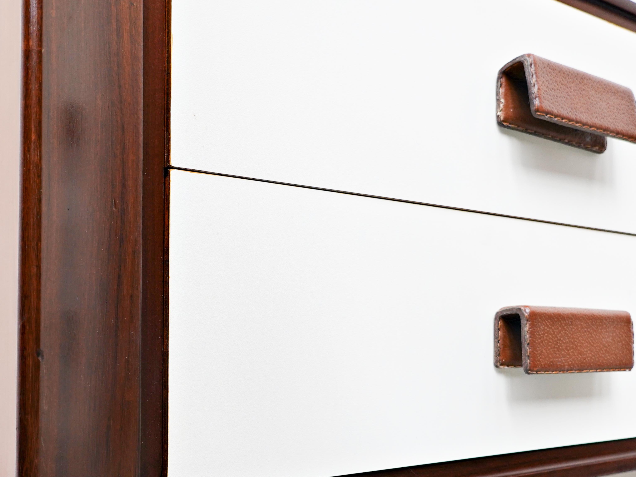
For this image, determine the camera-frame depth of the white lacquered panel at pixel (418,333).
It's roughly 24.6 inches from the lens.
